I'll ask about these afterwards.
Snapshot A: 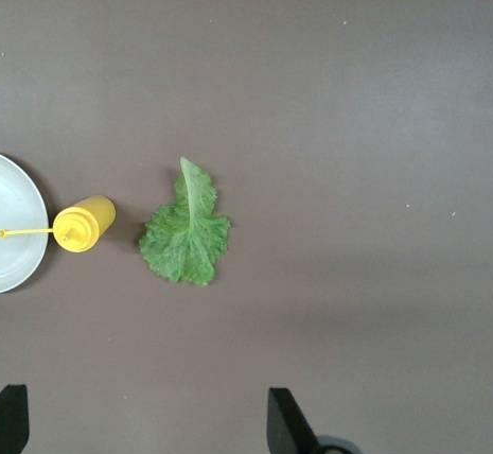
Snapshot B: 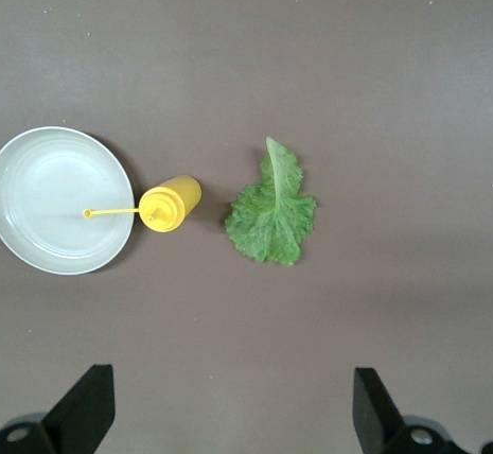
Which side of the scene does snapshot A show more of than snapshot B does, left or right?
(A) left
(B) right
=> B
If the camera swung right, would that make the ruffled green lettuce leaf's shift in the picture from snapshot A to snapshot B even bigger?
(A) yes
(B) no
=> B
